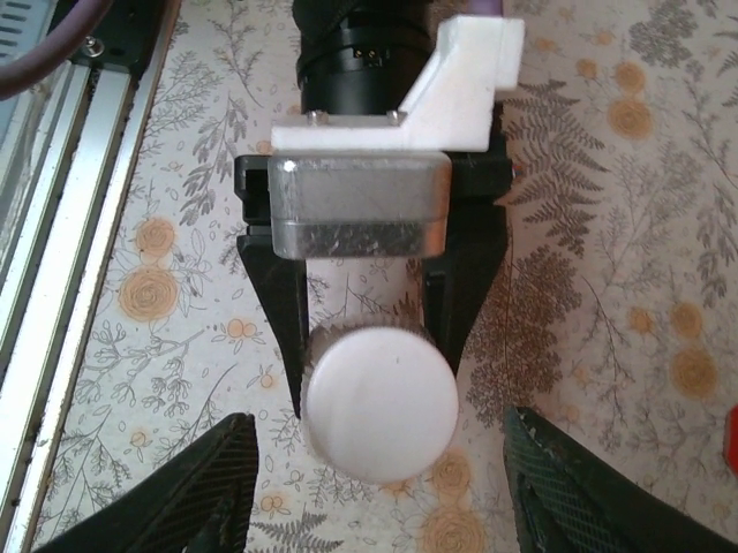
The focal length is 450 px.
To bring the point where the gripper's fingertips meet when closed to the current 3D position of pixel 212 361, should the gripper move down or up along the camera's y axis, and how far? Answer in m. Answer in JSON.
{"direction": "down", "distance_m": 0.023}

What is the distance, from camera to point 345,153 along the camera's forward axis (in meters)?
0.10

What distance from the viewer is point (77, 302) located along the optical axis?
0.991 ft

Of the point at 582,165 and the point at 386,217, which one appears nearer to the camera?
the point at 386,217

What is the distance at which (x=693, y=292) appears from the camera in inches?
13.88

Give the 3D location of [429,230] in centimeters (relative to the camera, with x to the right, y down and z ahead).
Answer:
(1.3, -1.1, 10.2)

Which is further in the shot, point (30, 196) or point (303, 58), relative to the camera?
point (30, 196)

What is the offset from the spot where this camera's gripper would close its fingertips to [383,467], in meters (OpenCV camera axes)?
(0.001, 0.014, 0.016)

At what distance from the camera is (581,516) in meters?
0.06

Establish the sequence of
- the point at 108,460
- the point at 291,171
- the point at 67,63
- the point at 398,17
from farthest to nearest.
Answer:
the point at 67,63 → the point at 108,460 → the point at 398,17 → the point at 291,171

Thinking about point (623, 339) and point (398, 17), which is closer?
point (398, 17)

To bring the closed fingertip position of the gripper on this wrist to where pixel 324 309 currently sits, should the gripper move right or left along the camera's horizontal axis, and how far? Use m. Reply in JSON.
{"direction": "left", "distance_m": 0.035}

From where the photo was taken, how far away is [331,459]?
11.1 cm

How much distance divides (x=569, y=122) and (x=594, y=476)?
1.232 feet

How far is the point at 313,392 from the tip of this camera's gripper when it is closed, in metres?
0.02

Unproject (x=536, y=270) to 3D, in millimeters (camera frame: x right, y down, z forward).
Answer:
(127, -8, 343)

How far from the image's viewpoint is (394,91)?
16.8 centimetres

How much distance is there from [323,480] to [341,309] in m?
0.12

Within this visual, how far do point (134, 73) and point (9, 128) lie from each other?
0.10m

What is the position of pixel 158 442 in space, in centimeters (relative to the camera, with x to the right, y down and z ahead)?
(-13.8, 10.6, 29.1)

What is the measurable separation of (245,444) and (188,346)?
24.0 cm

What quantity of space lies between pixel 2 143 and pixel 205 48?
16.2 centimetres

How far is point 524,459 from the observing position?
0.08 m

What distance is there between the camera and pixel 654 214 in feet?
1.19

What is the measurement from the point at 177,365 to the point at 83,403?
2.47 inches

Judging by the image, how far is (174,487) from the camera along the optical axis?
0.202 feet

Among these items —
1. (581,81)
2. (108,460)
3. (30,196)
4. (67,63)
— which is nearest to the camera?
(108,460)
